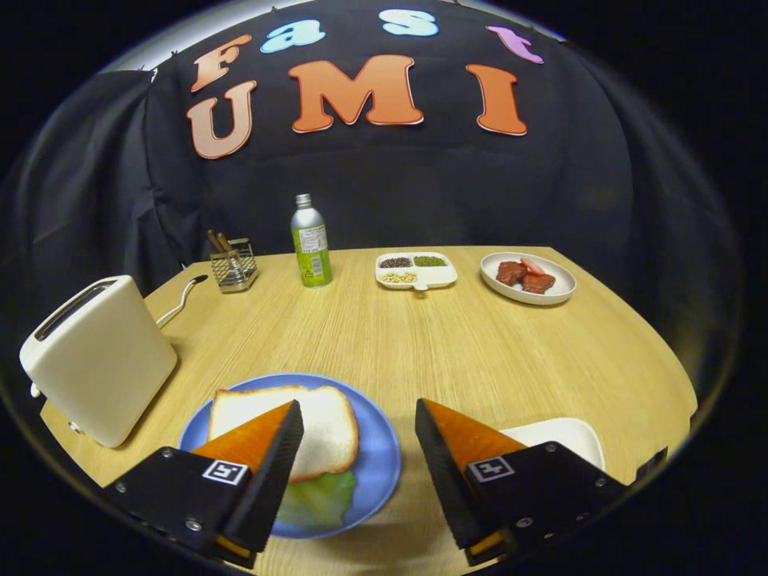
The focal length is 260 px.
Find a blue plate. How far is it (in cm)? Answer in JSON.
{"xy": [378, 461], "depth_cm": 17.4}
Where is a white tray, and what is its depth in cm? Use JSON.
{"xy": [435, 277], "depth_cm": 49.3}
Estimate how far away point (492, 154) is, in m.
0.555
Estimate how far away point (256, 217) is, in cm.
80.2
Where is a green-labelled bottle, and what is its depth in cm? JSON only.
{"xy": [307, 221], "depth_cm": 45.9}
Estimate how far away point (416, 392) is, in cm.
26.2
